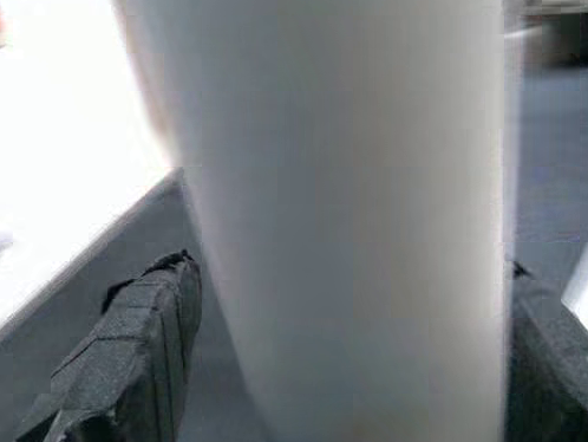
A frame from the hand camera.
The picture puts the leg at x=348, y=175 at a depth of 5 cm.
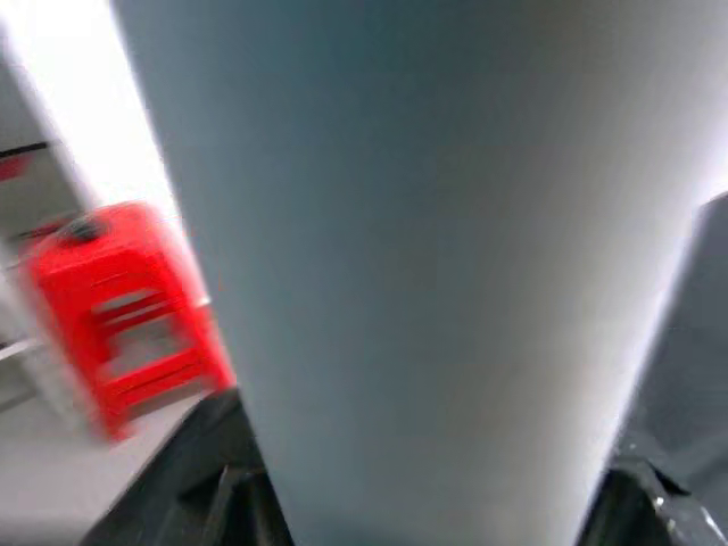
The picture puts the leg at x=432, y=262 at a depth of 4 cm.
